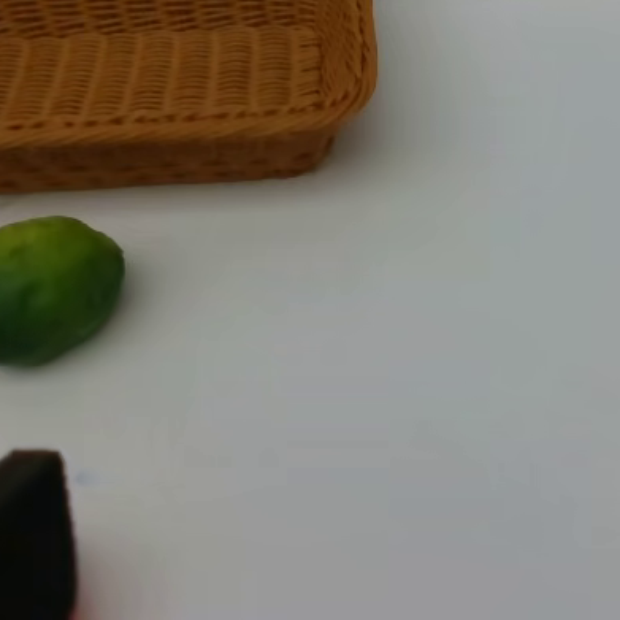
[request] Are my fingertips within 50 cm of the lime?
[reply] Yes.
